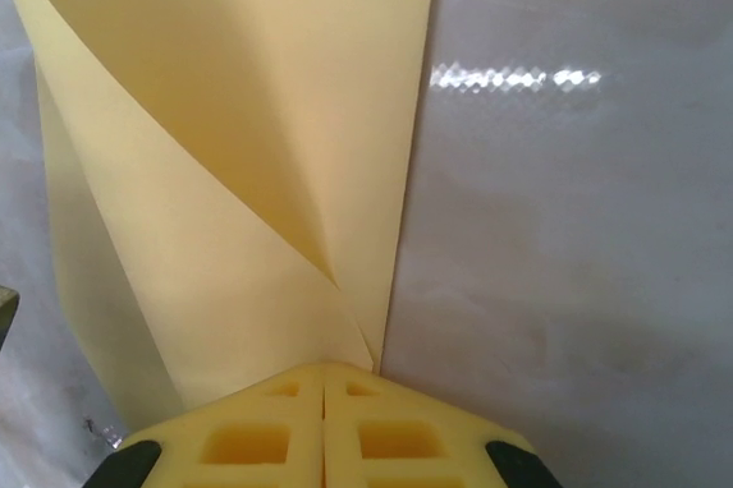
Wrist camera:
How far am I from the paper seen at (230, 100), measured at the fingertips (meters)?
~0.055 meters
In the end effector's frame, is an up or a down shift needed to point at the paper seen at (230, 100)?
up
